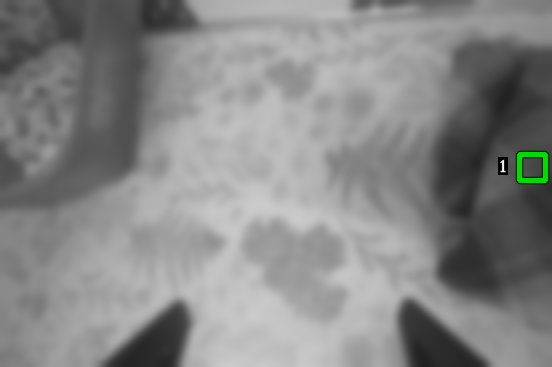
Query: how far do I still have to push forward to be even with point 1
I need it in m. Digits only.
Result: 0.084
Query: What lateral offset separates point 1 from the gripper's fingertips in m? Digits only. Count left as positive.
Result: -0.174
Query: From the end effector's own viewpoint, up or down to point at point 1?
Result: up
